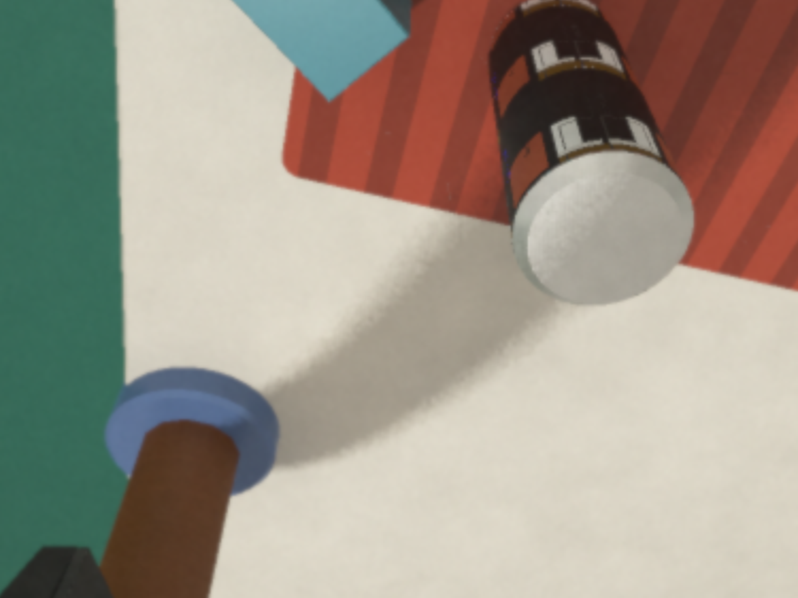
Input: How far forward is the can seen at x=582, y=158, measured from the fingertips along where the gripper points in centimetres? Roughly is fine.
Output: 15 cm.
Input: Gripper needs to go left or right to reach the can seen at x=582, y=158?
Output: Right.
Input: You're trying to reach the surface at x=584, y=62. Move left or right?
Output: Right.
